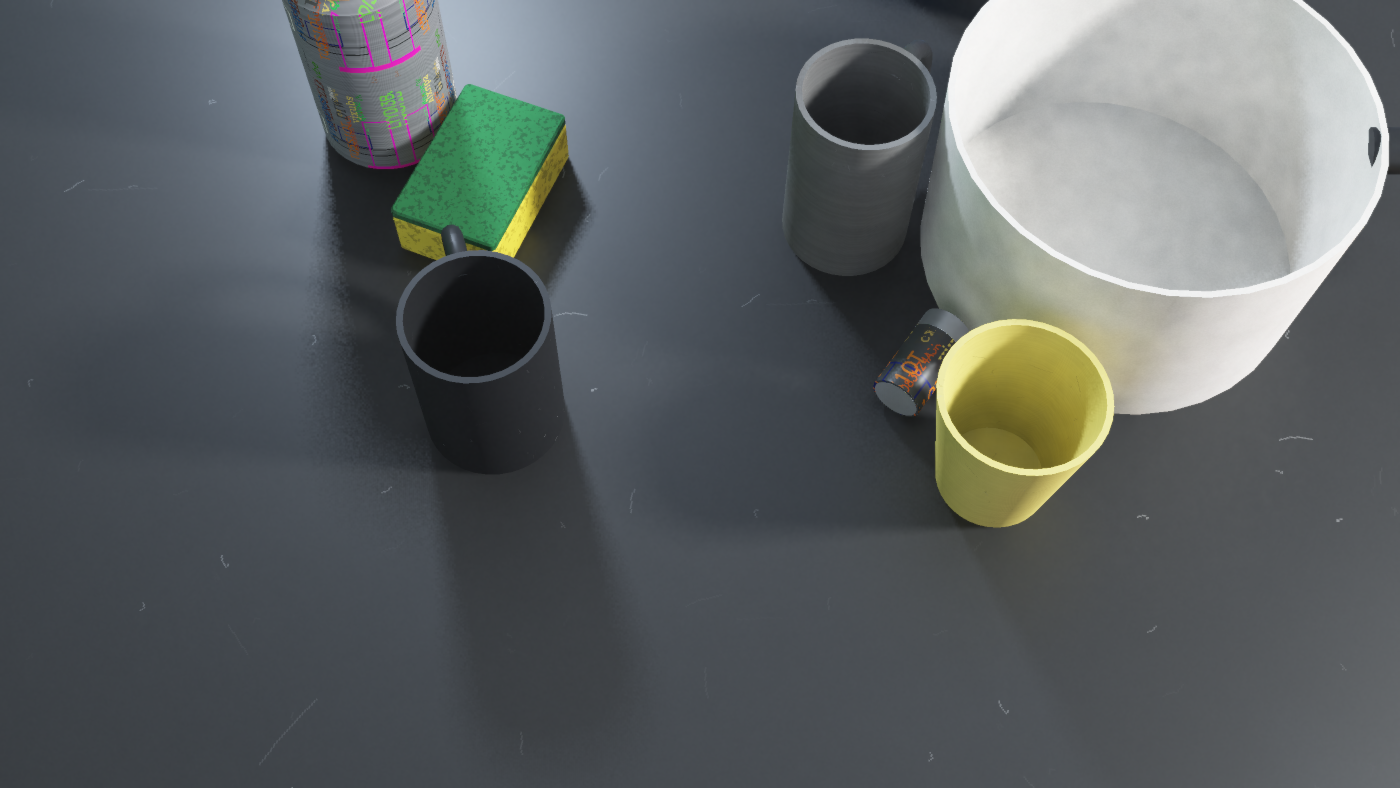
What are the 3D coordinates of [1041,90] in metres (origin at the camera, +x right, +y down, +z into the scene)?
(0.184, -0.164, 0.834)

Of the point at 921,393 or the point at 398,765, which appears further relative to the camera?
the point at 921,393

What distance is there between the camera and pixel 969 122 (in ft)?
2.675

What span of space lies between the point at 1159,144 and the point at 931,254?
0.516ft

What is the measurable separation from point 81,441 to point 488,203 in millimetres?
228

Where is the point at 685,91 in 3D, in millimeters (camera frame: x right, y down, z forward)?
(-8, -167, 854)

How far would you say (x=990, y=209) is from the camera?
68.5 cm

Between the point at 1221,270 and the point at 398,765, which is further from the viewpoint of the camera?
the point at 1221,270

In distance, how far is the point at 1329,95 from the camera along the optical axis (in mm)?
747

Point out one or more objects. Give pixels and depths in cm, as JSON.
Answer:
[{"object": "cup", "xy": [1016, 418], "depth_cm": 74.4}, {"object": "sponge", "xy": [482, 174], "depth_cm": 78.4}]

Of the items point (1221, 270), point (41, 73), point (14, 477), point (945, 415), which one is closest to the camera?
point (945, 415)

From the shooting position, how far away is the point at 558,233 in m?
0.809

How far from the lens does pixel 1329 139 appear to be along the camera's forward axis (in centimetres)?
75.4

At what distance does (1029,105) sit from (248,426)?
1.457 feet

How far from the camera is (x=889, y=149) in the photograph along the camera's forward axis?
707mm

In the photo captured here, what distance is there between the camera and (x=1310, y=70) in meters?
0.753

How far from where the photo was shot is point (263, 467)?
744mm

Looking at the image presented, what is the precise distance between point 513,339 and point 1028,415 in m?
0.251
